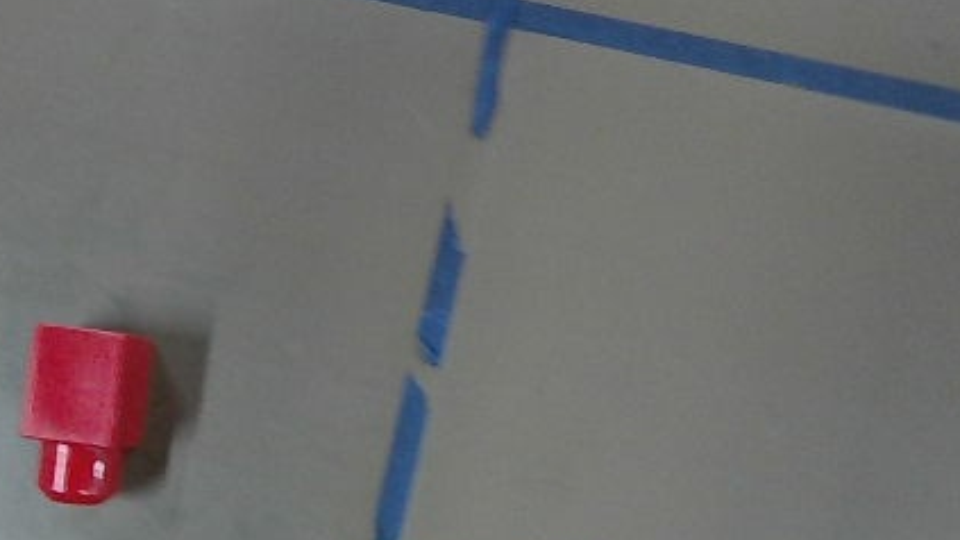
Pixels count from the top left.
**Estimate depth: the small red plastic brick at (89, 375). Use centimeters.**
33.4 centimeters

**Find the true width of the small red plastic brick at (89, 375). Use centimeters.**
3.9 centimeters

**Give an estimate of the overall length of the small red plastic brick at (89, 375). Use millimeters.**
56 millimeters

